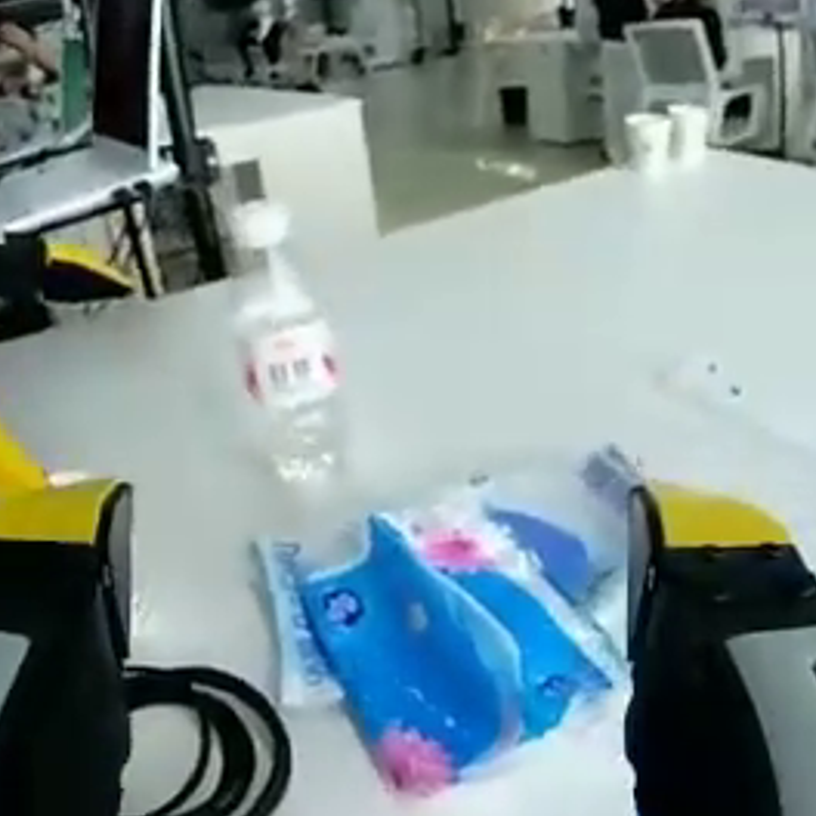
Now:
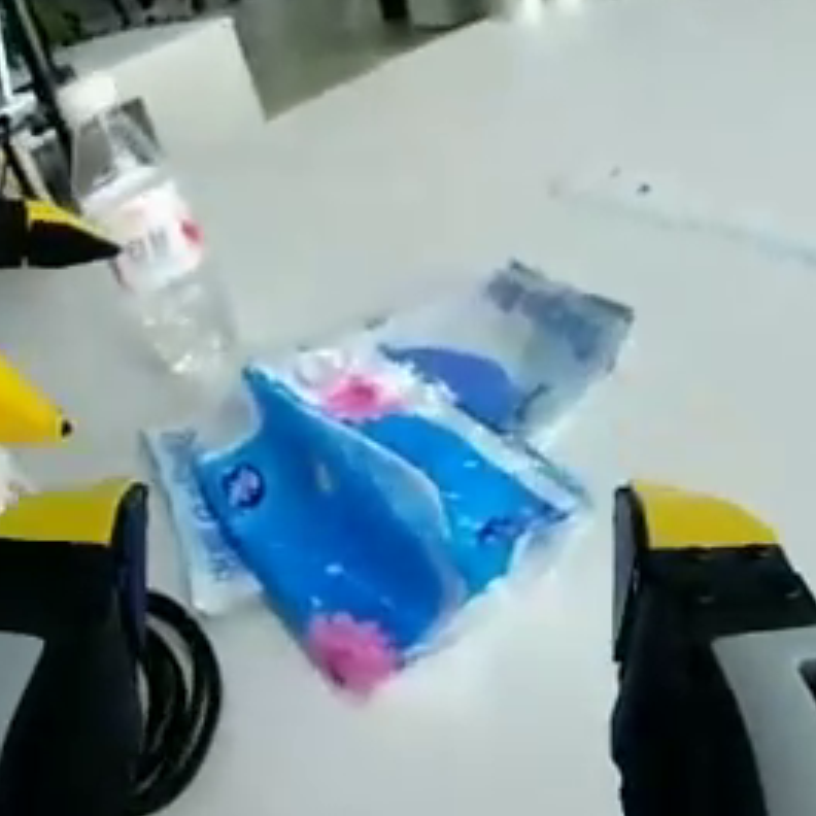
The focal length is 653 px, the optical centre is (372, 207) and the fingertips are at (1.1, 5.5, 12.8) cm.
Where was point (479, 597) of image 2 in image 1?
[536, 740]
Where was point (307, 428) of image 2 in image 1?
[410, 571]
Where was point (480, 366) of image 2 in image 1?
[566, 540]
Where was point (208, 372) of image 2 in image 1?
[314, 484]
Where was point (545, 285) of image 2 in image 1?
[632, 474]
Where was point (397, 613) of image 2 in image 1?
[458, 734]
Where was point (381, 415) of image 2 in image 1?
[476, 570]
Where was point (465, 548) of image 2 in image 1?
[530, 697]
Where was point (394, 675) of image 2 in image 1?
[449, 788]
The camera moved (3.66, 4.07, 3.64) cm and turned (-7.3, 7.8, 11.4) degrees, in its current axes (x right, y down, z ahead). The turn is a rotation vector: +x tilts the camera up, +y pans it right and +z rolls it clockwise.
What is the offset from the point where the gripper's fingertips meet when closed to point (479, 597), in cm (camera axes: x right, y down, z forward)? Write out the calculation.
Match in image 1: (536, 740)
Lens distortion: too large to triangulate
Depth ~ 16.6 cm
Right of the camera ~ 3.2 cm
Down from the camera ~ 11.5 cm
Offset = (right, down, depth) - fingertips = (3.2, 11.5, 16.6) - (1.1, 5.5, 12.8) = (2.1, 6.0, 3.8) cm
If I closed now, would that point be between the fingertips? no
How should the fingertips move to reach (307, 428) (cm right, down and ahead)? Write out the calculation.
Match in image 1: (410, 571)
Lens distortion: too large to triangulate
Depth ~ 23.6 cm
Right of the camera ~ -2.4 cm
Down from the camera ~ 8.4 cm
Offset = (right, down, depth) - fingertips = (-2.4, 8.4, 23.6) - (1.1, 5.5, 12.8) = (-3.5, 2.9, 10.8) cm
If I closed now, would that point be between the fingertips? no
